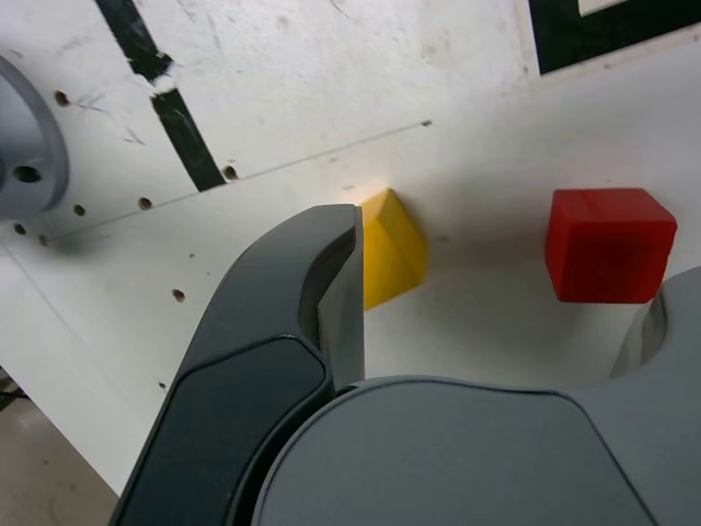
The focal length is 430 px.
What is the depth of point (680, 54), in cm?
16.9
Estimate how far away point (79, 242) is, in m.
0.292
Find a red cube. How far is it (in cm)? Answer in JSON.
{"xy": [608, 242], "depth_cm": 17.6}
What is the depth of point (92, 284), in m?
0.310
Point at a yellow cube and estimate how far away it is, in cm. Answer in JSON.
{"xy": [393, 249], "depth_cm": 19.9}
